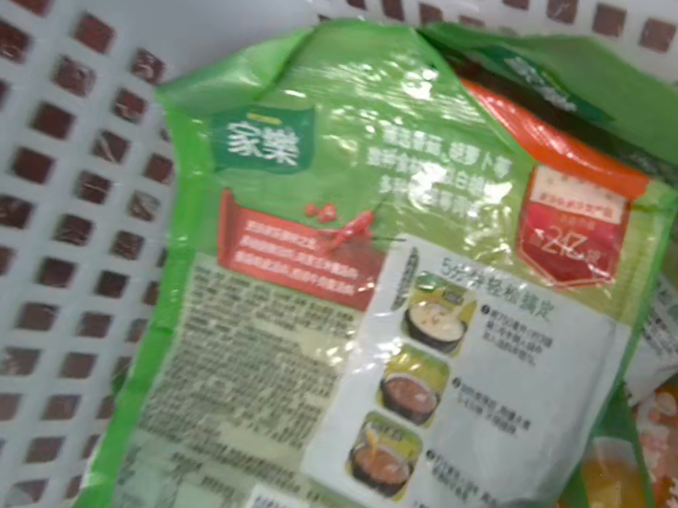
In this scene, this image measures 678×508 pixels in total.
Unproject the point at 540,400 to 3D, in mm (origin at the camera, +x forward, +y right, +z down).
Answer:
(115, 45, 31)

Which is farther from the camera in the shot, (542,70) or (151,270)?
(151,270)

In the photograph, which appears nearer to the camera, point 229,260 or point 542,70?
point 542,70

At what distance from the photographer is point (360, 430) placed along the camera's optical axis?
0.454 feet

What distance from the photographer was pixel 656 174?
0.109 metres

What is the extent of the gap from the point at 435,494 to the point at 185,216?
0.317ft

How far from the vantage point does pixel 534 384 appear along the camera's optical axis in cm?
11.6

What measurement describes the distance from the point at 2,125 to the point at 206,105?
0.041m

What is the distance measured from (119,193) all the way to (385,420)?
9.0 cm

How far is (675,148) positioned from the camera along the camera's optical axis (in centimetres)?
10.3

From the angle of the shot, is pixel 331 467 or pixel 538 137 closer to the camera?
pixel 538 137

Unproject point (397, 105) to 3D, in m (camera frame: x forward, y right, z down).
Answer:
(0.127, 0.014, -0.032)

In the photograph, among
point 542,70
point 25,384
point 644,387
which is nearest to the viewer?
point 542,70

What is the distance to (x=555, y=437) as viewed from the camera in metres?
0.112

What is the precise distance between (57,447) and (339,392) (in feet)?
0.245

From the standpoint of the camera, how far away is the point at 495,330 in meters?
0.124

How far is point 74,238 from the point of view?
0.158 m

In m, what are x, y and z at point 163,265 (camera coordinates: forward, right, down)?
(0.175, -0.047, 0.003)

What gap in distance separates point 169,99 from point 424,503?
0.112m

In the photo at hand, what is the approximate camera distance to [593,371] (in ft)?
0.363

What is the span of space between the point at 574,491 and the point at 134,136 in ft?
0.466

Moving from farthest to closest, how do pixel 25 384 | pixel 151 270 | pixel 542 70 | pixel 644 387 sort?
pixel 151 270, pixel 25 384, pixel 644 387, pixel 542 70

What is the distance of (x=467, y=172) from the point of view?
12.4 cm
